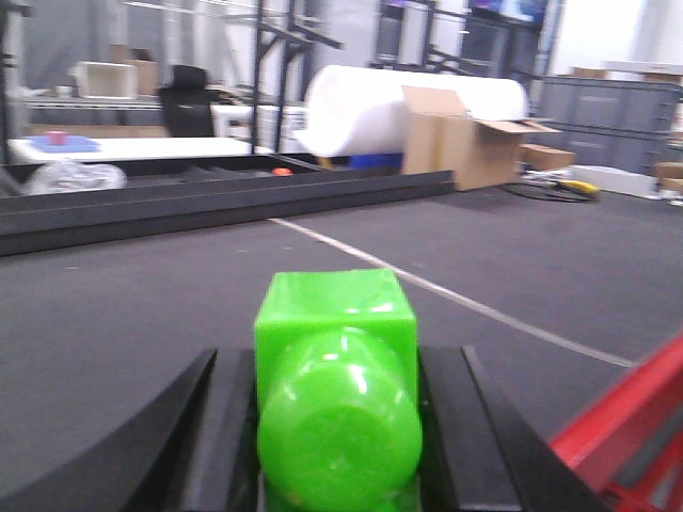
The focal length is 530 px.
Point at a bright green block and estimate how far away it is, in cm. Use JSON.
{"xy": [336, 352], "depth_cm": 9.8}
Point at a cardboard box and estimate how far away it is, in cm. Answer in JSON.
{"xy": [470, 144], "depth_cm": 176.7}
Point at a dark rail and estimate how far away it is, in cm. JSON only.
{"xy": [212, 202], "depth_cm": 122.1}
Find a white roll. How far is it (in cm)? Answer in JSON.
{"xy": [363, 108], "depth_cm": 194.4}
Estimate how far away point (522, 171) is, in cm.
234.0
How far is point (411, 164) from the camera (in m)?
1.917
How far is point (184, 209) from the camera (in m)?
1.178
